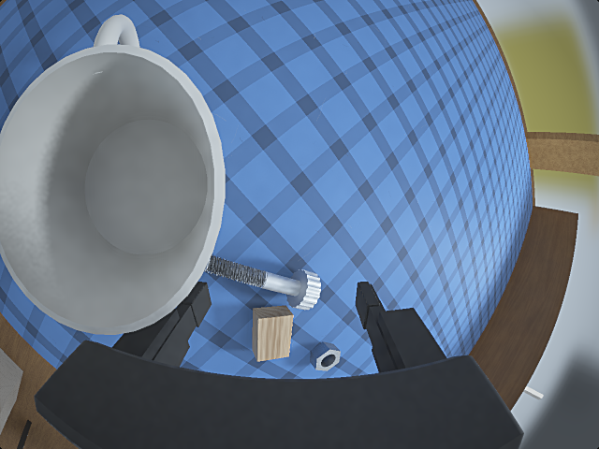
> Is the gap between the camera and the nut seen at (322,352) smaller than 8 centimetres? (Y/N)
N.
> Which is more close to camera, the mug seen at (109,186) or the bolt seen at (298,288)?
The mug.
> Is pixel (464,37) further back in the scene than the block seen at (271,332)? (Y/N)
Y.
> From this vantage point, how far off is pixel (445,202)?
Around 25 centimetres.
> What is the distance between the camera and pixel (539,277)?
Around 41 centimetres.
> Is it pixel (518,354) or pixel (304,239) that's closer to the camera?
Pixel (304,239).
